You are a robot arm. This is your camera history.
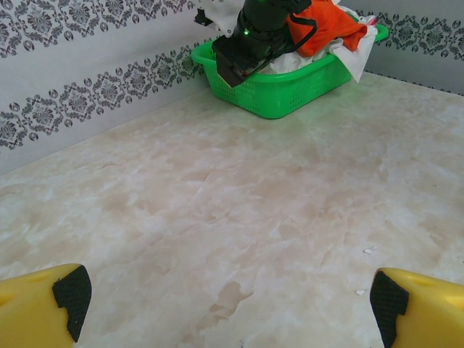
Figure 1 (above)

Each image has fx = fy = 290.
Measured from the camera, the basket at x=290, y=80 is 18 in away.
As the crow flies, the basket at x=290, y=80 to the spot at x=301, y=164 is 6 in.
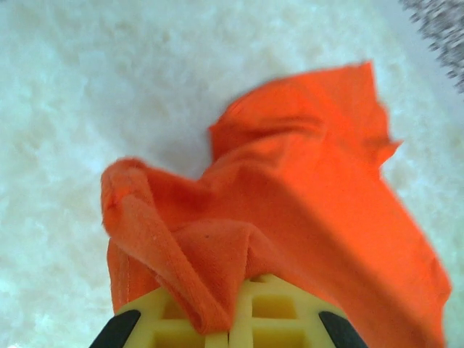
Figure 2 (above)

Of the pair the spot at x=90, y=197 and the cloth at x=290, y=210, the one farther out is the cloth at x=290, y=210.
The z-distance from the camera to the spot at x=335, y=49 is 17 in.
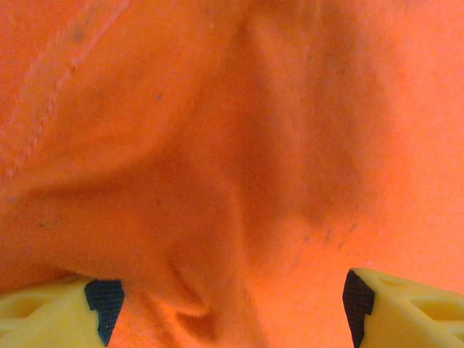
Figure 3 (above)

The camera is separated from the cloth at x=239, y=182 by 4 in.
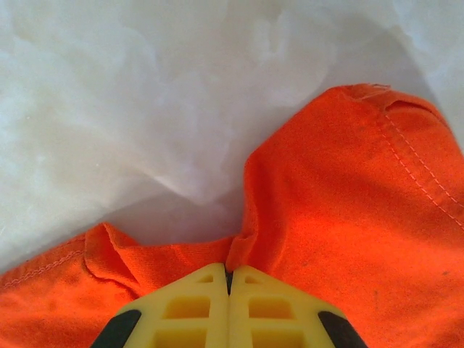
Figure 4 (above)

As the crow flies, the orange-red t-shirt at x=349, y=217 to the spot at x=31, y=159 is 5 in.
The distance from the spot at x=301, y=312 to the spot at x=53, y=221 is 4 in.
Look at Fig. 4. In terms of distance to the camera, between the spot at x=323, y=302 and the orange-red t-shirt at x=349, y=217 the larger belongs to the orange-red t-shirt at x=349, y=217.
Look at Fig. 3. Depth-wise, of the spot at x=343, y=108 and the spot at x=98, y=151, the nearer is the spot at x=98, y=151.
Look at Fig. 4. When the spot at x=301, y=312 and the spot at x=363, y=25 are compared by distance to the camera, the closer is the spot at x=301, y=312.
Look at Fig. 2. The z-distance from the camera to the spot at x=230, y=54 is 14 in.
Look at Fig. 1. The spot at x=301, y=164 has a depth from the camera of 17 in.
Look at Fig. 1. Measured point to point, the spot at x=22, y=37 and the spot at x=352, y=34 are 21 in apart.
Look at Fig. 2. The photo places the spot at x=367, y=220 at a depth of 16 in.
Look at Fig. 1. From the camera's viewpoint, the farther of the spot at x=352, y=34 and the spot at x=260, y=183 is the spot at x=352, y=34.
